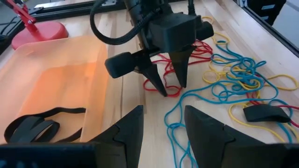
Along where the gripper points, the separation between its tips and the bin @ x=56, y=61 is 25.4 centimetres.
Lining my fingers up with the bin @ x=56, y=61 takes a sideways move of 23.3 centimetres to the left.
